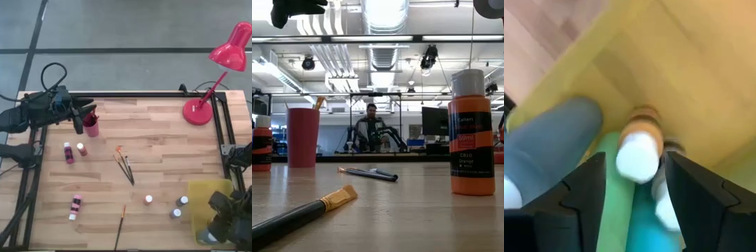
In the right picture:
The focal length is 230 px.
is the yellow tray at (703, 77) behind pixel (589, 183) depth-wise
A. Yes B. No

A. Yes

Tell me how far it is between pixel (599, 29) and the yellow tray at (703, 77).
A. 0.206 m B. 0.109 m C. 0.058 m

B. 0.109 m

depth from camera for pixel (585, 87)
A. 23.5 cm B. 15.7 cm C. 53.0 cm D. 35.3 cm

A. 23.5 cm

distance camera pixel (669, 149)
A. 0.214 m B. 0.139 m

A. 0.214 m

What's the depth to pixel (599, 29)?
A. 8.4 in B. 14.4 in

A. 8.4 in

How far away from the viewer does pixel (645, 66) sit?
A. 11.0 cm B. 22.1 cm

B. 22.1 cm

